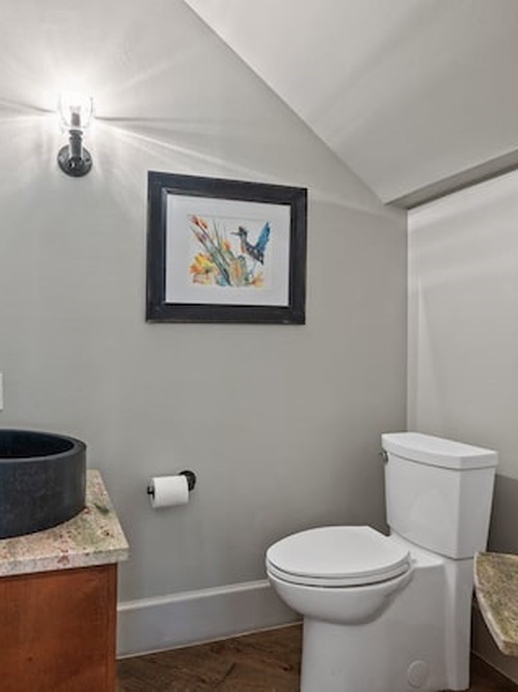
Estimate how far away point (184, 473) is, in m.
2.070
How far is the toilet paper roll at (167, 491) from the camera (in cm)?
195.0
